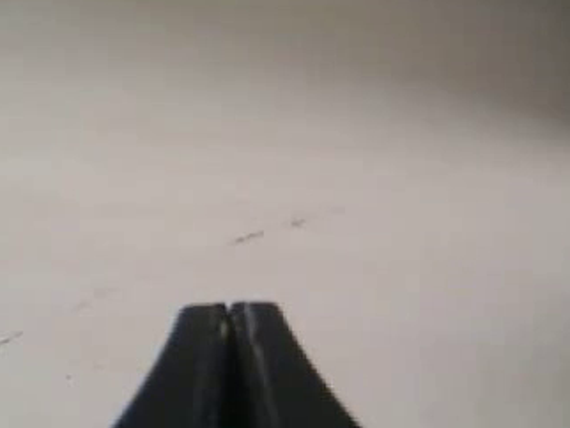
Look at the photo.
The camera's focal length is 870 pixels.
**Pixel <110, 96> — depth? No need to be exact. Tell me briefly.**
Pixel <110, 96> is at a depth of 46 cm.

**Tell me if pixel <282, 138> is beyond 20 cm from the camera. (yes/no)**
Yes.

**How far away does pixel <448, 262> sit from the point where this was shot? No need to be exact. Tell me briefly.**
Pixel <448, 262> has a depth from the camera of 39 cm.

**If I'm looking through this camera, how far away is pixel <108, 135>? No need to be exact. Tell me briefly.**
From where the picture was taken, pixel <108, 135> is about 43 cm away.

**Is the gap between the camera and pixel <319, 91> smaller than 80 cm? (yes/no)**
Yes.

